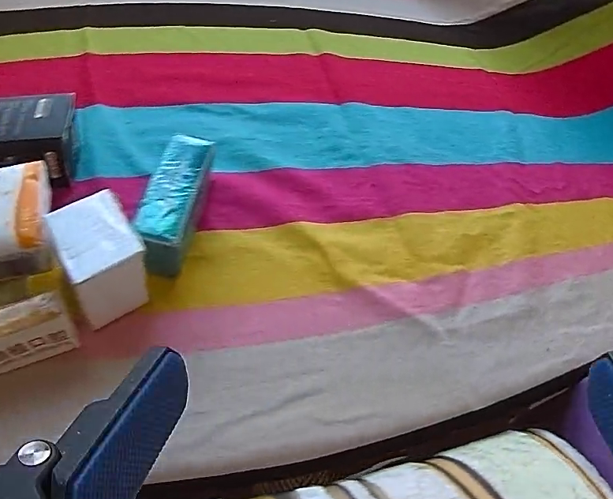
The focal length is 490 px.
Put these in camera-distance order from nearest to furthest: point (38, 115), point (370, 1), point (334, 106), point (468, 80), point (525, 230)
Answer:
point (38, 115) → point (525, 230) → point (334, 106) → point (468, 80) → point (370, 1)

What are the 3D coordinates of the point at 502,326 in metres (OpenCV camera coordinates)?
(0.113, 0.046, 0.265)

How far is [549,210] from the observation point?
0.34 m

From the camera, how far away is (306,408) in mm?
218

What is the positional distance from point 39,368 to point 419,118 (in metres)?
0.31

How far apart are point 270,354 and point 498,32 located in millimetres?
443

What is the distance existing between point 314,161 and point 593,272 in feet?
0.70

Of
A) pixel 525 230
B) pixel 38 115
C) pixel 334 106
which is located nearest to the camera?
pixel 38 115

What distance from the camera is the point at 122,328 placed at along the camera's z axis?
22.1cm

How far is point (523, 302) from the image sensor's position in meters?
0.28

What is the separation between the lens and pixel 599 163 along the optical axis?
0.39m

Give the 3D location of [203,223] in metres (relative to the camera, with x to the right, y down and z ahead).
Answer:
(-0.057, -0.014, 0.264)

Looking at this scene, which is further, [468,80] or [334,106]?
[468,80]

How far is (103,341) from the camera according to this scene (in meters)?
0.21

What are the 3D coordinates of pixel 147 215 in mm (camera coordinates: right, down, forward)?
(-76, -15, 222)

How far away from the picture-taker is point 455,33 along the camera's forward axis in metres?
0.48

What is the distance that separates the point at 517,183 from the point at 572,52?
0.23m

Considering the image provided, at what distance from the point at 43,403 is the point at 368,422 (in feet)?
0.50

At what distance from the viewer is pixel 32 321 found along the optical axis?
181 millimetres

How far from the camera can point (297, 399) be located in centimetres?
22.0

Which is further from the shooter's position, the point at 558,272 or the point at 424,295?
the point at 558,272

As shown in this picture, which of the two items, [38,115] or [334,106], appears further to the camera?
[334,106]

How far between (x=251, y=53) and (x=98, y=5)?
0.517ft
